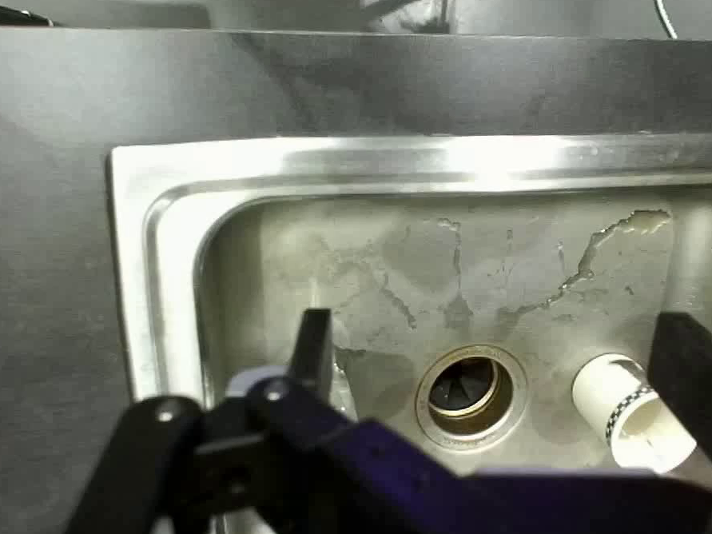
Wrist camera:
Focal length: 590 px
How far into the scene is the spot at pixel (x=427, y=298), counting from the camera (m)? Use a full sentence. The estimated depth of the spot at pixel (x=427, y=298) from the camera is 0.529 meters.
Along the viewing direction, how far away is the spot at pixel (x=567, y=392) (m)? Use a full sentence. The camera is separated from the spot at pixel (x=567, y=392) by 0.584 meters.
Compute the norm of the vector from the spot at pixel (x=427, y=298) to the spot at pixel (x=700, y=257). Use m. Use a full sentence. The spot at pixel (x=700, y=257) lies at a distance from the spot at pixel (x=427, y=298) of about 0.264 meters.
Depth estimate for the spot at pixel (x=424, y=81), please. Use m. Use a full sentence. The spot at pixel (x=424, y=81) sits 0.342 meters from the camera.
